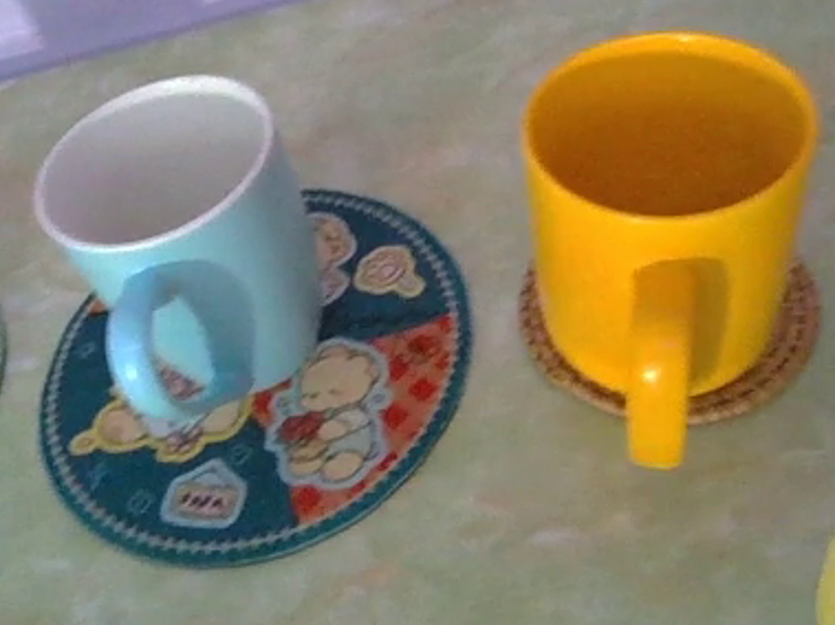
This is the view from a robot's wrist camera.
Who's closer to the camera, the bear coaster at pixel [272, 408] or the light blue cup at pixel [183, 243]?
the light blue cup
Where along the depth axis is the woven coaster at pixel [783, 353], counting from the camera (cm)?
29.8 cm
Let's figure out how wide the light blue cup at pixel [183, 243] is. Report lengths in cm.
7.4 cm
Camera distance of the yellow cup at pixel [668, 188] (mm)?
297 mm
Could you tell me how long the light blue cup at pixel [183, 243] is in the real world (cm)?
11.8 cm
